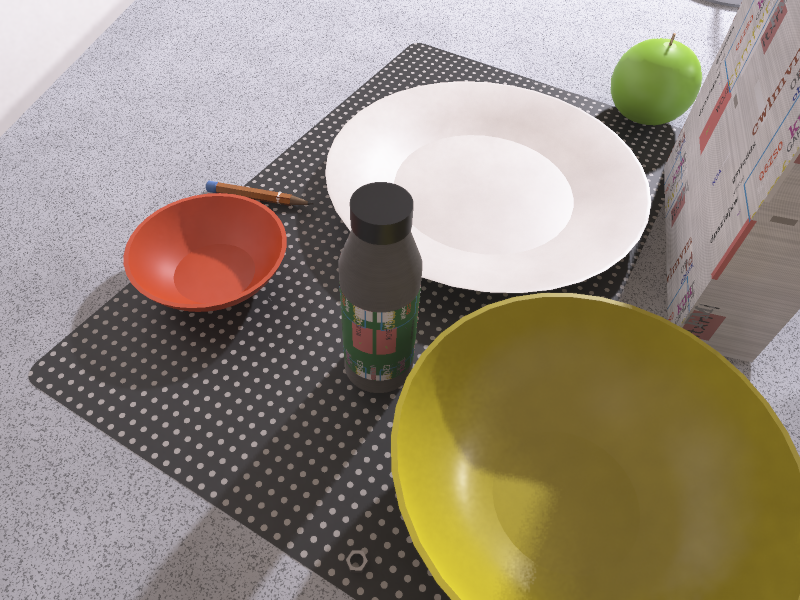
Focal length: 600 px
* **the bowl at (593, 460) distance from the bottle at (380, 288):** 16 centimetres
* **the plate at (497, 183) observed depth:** 50 centimetres
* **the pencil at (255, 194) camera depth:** 48 centimetres
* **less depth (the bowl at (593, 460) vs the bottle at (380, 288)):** the bottle
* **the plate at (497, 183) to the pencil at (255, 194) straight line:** 20 centimetres
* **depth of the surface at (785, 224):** 32 centimetres
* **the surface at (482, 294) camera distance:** 43 centimetres
